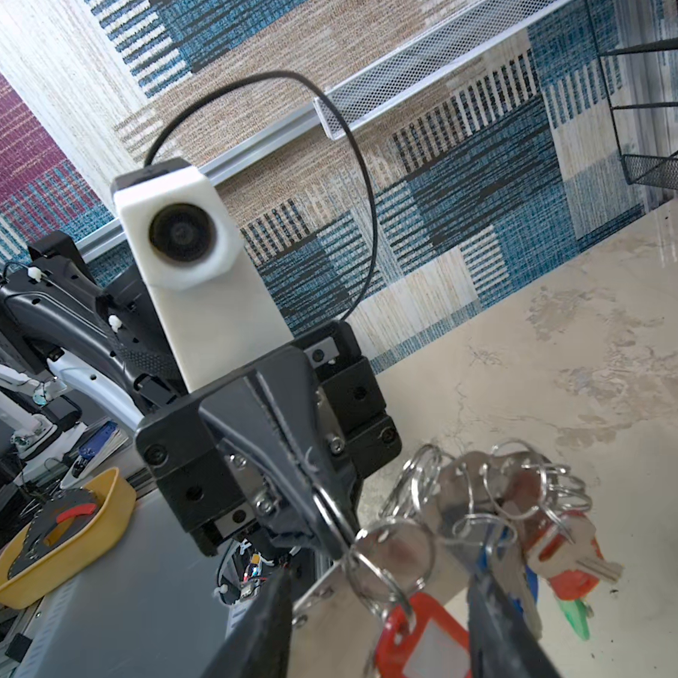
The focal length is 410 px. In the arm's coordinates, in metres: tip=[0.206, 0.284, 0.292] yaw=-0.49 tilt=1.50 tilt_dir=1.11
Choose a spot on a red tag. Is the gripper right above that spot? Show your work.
Red tag: pixel (425, 657)
Spot straight below the gripper: (376, 583)
Error right in the picture ≈ 0.005 m
Error up in the picture ≈ -0.010 m
Picture right, in the arm's axes = (cos(yaw), sin(yaw)) = (cos(-0.49), sin(-0.49)) = (0.882, -0.471)
Picture up, in the arm's axes = (-sin(yaw), cos(yaw)) = (0.471, 0.882)
Move = error right × picture right + error up × picture up = 0.005 × (0.882, -0.471) + (-0.010) × (0.471, 0.882) = (0.000, -0.011) m
Goal = tip + move = (0.206, 0.284) + (0.000, -0.011) = (0.206, 0.273) m
Distance to move = √(0.000² + (-0.011)²) = 0.011 m
Lined up (within 0.02 m)? 0.011 < 0.02, so yes
